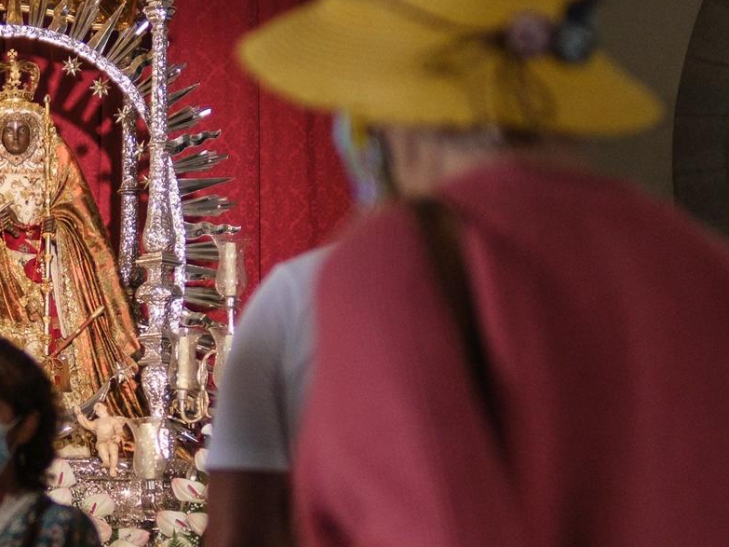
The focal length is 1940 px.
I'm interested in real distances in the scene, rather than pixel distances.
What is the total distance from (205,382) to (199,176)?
84 cm

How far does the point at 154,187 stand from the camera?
7.37 meters

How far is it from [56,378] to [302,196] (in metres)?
1.43

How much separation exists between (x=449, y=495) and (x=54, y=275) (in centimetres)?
650

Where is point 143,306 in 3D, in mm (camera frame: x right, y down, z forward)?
(-838, 124, 7345)

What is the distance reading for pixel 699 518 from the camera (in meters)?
1.16

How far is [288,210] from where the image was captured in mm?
8117

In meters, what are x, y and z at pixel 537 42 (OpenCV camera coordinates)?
(0.11, -0.15, 1.29)

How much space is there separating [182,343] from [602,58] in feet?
18.2

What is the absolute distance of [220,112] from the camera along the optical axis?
26.8 feet

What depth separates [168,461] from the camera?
6.86 metres

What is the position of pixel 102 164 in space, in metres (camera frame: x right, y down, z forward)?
(-1.08, -0.45, 8.00)

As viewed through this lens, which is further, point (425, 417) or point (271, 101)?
point (271, 101)

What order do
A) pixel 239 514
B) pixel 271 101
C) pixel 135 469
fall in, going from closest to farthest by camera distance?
pixel 239 514, pixel 135 469, pixel 271 101

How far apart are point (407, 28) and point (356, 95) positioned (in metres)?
0.06

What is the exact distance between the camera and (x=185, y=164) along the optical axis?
24.9ft

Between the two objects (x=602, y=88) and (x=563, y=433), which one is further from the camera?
(x=602, y=88)

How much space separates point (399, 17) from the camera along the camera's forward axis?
130 cm

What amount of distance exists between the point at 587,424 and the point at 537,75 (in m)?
0.29

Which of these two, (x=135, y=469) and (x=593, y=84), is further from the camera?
(x=135, y=469)

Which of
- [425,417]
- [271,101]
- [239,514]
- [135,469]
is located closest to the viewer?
[425,417]

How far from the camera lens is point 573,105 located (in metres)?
1.33

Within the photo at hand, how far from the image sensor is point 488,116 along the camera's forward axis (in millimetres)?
1297
